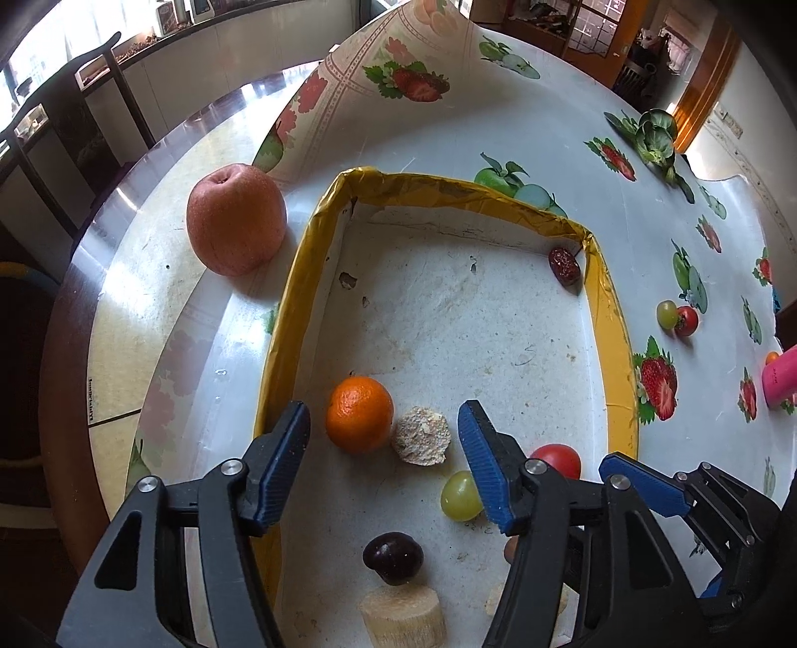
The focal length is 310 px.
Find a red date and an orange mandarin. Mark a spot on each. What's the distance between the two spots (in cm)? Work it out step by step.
Red date: at (564, 266), depth ~ 19.0 cm
Orange mandarin: at (360, 421), depth ~ 12.8 cm
Difference in the image plane ~ 16.3 cm
Depth difference = 19.0 - 12.8 = 6.2 cm
Straight-line distance = sqrt(difference in the image plane**2 + depth difference**2) = sqrt(16.3**2 + 6.2**2) = 17.4 cm
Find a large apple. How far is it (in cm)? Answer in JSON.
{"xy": [235, 220], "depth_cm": 15.5}
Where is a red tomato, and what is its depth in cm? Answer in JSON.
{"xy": [558, 459], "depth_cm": 13.0}
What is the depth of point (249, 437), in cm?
15.4
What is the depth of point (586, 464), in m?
0.149
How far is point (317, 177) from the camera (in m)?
0.226
